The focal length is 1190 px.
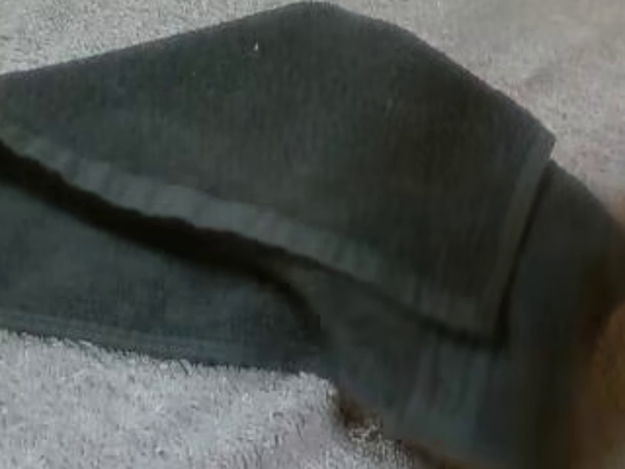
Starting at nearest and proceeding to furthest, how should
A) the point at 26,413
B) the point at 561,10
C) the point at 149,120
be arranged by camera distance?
the point at 26,413 → the point at 149,120 → the point at 561,10

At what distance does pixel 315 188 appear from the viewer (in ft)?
1.35

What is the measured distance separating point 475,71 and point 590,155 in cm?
5.6

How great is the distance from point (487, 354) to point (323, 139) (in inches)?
3.68

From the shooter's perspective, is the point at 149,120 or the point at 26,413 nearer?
the point at 26,413

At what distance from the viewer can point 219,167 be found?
410 millimetres

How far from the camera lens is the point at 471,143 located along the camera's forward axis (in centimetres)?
42.9

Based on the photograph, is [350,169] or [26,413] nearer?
[26,413]

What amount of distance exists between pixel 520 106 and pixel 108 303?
19.1 cm

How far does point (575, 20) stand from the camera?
511mm

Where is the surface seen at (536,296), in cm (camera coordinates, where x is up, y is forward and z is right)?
(-2.1, 41.4, 7.7)

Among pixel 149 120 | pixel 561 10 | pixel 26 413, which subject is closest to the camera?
pixel 26 413

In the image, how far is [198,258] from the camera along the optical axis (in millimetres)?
399

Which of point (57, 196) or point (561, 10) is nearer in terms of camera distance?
point (57, 196)

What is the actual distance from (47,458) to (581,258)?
19.8cm

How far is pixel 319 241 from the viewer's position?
40.2cm

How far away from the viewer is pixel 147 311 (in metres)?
0.39

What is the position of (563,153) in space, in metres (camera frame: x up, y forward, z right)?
(0.032, 0.470, 0.098)

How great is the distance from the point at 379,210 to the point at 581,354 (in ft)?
0.29

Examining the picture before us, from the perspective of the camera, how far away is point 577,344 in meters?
0.42

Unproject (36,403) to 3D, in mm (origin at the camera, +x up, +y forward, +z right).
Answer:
(-52, 363, -85)

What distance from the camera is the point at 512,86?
48.2 cm

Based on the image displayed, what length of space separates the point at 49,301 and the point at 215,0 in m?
0.15
